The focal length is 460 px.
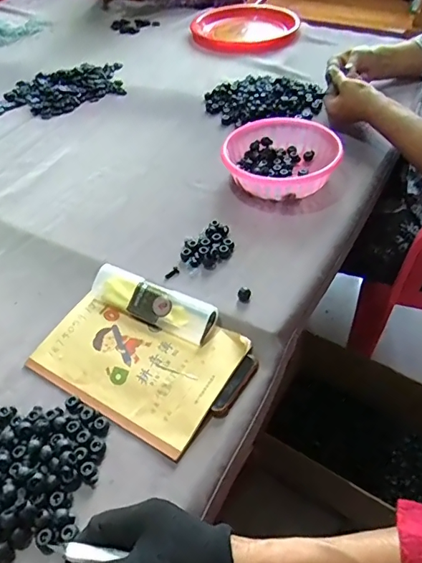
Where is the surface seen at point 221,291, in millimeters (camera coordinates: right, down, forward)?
(13, 12, 535)

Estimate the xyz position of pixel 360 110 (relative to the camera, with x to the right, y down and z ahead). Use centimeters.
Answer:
(24.4, -27.9, 74.0)

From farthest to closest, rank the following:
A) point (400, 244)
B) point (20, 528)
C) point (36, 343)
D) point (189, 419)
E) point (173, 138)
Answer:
1. point (173, 138)
2. point (400, 244)
3. point (36, 343)
4. point (189, 419)
5. point (20, 528)

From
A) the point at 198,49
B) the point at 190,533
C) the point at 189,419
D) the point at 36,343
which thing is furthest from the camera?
the point at 198,49

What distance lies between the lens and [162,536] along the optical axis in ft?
1.08

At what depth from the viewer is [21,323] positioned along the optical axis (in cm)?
54.8

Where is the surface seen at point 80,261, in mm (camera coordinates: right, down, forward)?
(-168, -26, 590)

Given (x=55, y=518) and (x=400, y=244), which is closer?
(x=55, y=518)

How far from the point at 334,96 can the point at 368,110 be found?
0.08 meters

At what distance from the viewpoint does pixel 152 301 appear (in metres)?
0.52

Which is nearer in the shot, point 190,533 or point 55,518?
point 190,533

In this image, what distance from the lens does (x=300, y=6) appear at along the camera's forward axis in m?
2.21

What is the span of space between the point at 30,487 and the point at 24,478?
1.1cm

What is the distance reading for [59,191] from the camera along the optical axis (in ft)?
2.31

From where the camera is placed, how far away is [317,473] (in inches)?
29.87

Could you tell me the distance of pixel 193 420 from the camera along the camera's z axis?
1.456 feet

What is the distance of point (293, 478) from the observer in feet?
2.73

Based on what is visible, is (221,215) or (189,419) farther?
(221,215)

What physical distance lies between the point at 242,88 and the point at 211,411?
0.67 metres

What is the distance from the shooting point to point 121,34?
1222mm

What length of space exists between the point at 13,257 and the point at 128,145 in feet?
1.00

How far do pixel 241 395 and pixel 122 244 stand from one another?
0.868 ft

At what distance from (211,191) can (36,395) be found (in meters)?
0.37
